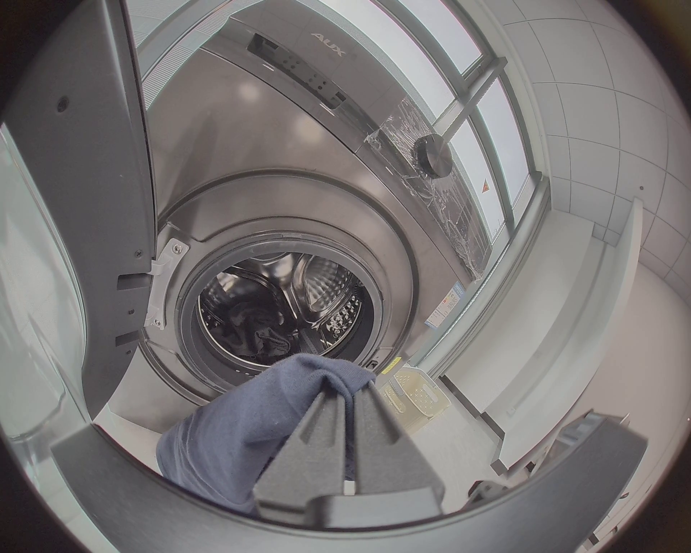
Query: From the camera, how far is the point at (281, 129)?
Result: It's roughly 14.7cm from the lens.
Query: Checking: how far is the point at (502, 206) from my camera right now?
Result: Close to 159.4cm.
Query: Camera-to-point at (297, 237) range?
Result: 20.4cm.
Query: What is the true 3D distance from the point at (440, 335) to the point at (471, 275)?
Result: roughly 182.4cm
Query: What's the distance to the point at (402, 232) from the camera position?
Result: About 24.9cm.
